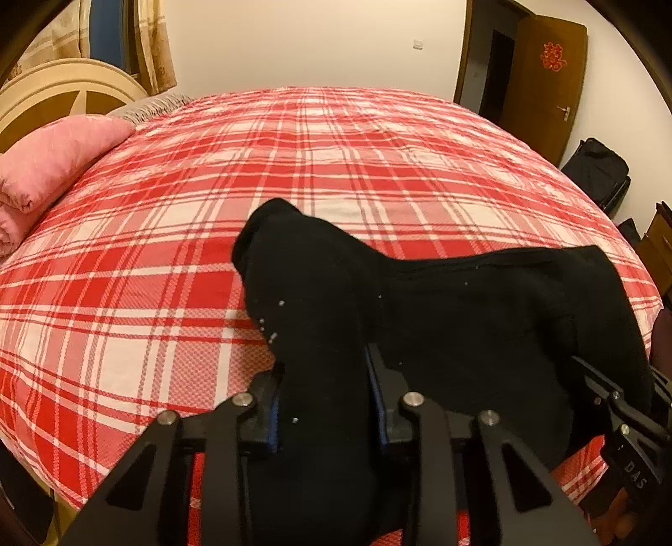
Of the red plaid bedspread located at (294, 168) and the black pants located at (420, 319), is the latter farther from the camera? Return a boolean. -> false
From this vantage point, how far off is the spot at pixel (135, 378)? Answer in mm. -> 129 millimeters
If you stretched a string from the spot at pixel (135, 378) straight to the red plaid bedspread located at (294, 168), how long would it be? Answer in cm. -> 30.0 centimeters
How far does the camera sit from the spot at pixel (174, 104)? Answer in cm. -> 82.4 centimeters
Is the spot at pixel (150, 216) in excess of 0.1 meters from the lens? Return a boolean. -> true
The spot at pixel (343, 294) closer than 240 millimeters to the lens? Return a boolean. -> true
